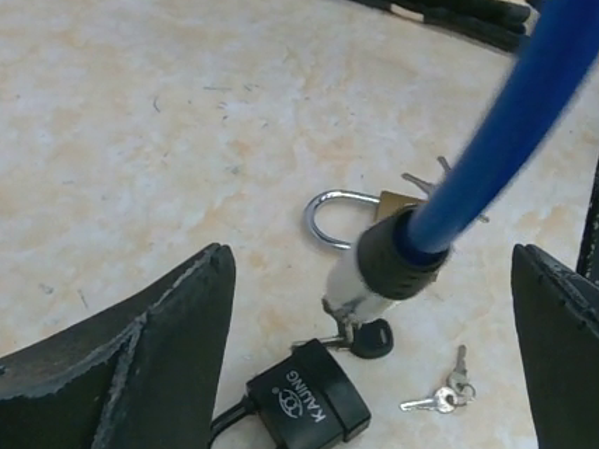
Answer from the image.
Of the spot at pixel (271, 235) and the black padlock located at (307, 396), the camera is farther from the spot at pixel (271, 235).
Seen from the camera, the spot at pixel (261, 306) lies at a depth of 39.9 cm.
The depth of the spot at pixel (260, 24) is 60.8 cm.
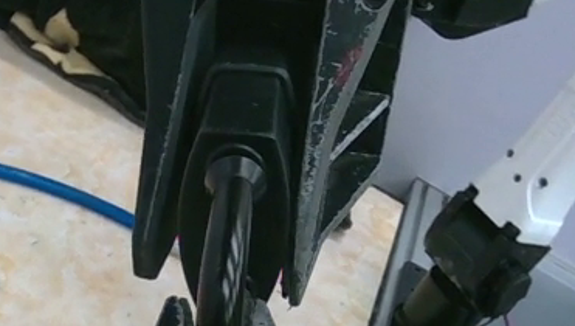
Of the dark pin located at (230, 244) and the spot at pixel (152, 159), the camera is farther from the spot at pixel (152, 159).
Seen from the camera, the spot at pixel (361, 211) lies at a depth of 78.0 cm.
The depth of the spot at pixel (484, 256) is 54.5 cm.
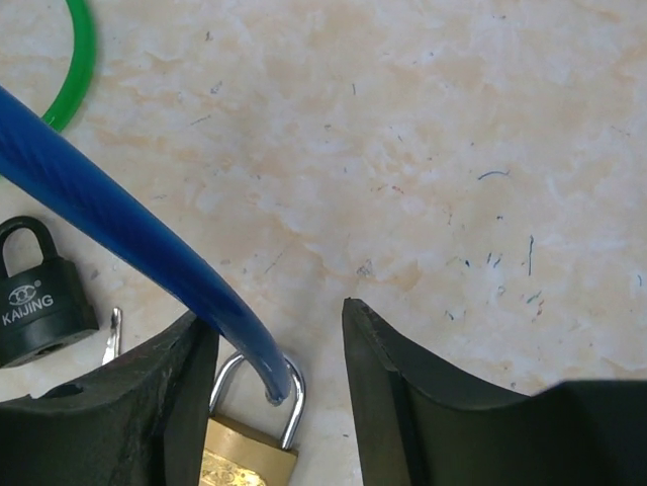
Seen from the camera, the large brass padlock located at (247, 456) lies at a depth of 24.1 cm.
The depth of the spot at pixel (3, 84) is 28.6 cm.
